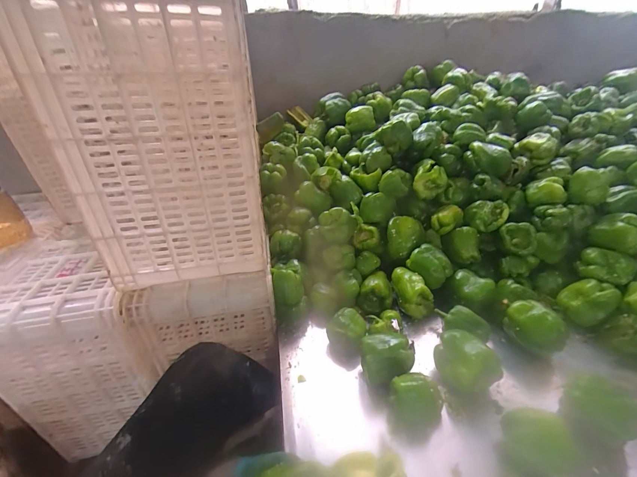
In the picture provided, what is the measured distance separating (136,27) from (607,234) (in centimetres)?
95.7

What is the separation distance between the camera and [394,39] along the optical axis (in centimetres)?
104.4

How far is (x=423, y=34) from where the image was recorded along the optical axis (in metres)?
1.022

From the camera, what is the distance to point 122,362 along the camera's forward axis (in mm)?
635

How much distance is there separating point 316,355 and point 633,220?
738 millimetres

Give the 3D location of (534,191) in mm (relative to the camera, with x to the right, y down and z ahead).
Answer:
(530, -115, 723)

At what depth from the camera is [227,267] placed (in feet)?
1.960

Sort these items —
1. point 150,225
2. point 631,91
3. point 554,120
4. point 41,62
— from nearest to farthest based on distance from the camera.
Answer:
point 41,62, point 150,225, point 554,120, point 631,91

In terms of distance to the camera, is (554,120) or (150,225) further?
(554,120)

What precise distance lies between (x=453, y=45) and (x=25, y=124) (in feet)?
4.309

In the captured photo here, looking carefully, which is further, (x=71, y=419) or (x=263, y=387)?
(x=71, y=419)

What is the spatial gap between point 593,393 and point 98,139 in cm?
85.0

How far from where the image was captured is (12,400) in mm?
632

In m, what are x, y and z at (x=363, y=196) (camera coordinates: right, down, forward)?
(0.119, -0.112, 0.776)

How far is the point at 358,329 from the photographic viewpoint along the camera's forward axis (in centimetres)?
59.7

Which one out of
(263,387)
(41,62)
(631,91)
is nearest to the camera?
(41,62)

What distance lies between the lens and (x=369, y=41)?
1.050 meters

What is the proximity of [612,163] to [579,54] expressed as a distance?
0.681 m

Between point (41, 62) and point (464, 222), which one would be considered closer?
point (41, 62)

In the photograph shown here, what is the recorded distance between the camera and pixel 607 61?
114.8cm

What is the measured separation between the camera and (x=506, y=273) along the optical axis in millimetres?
710

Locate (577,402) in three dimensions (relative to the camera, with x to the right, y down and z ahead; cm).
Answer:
(41.3, 26.1, 46.9)

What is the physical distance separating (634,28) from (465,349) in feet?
4.657
